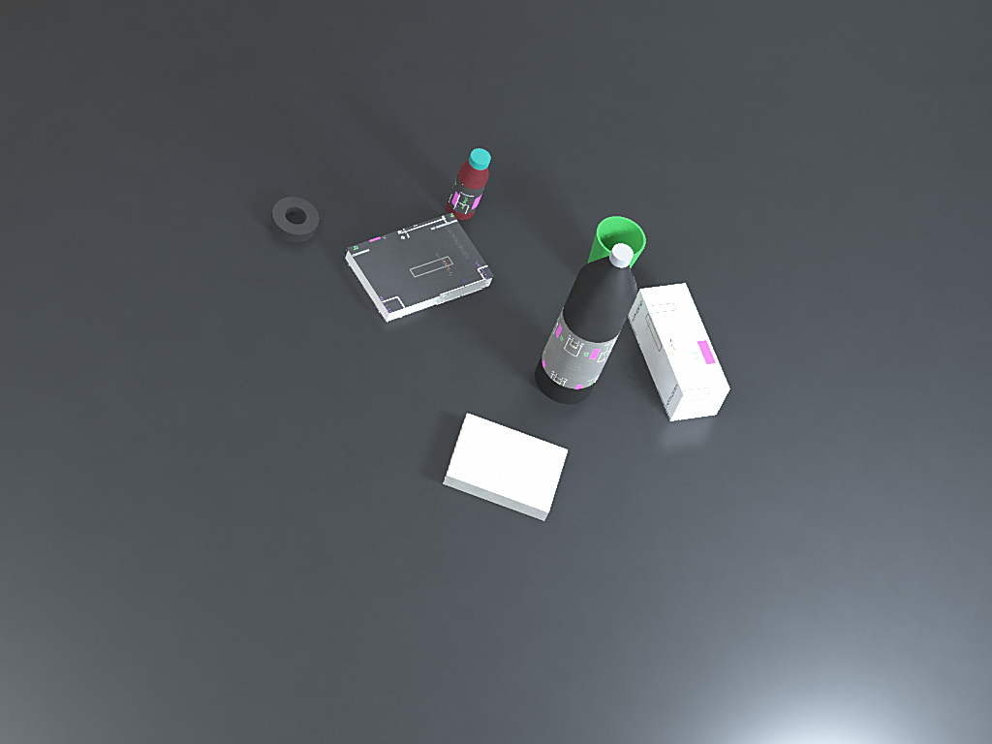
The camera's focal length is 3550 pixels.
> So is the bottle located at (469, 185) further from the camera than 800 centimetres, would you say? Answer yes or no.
No.
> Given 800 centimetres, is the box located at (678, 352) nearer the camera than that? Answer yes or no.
Yes.
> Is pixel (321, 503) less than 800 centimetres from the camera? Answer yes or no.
Yes.
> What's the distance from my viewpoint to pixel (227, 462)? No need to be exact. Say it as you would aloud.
Four hundred ninety-two centimetres.
